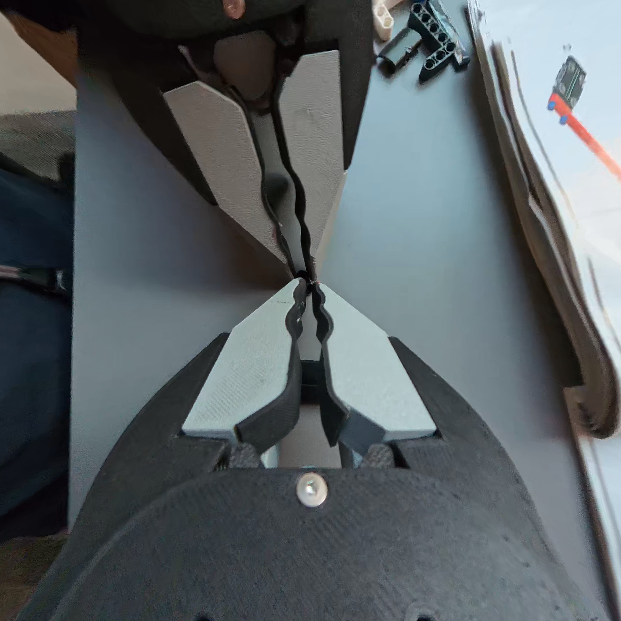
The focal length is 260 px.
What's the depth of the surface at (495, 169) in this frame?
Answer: 16.4 centimeters
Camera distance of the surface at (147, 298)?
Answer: 17.0 centimeters
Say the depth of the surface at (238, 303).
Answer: 16.8 centimeters
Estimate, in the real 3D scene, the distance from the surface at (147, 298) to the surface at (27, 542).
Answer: 132.9 centimeters
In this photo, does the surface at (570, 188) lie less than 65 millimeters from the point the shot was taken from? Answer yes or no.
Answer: No
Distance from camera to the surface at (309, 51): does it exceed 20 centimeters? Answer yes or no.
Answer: No
